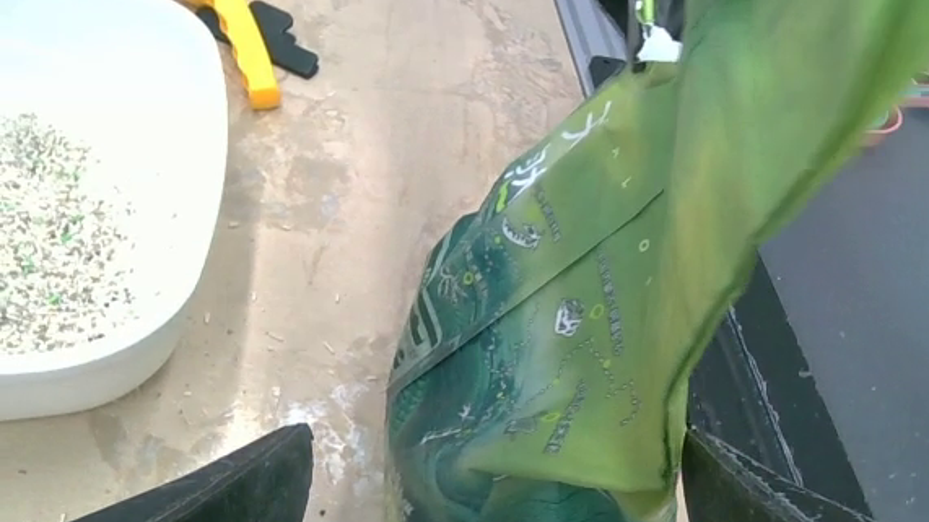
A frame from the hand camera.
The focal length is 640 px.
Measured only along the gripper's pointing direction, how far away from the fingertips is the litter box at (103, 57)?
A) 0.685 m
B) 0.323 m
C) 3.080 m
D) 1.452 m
B) 0.323 m
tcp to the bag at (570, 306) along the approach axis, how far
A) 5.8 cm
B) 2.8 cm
A) 5.8 cm
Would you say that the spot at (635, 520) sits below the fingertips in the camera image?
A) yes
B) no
A) yes
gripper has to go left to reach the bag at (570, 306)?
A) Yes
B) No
B) No
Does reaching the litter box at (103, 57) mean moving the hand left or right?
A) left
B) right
A) left
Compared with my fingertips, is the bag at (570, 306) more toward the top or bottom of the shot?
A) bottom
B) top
B) top
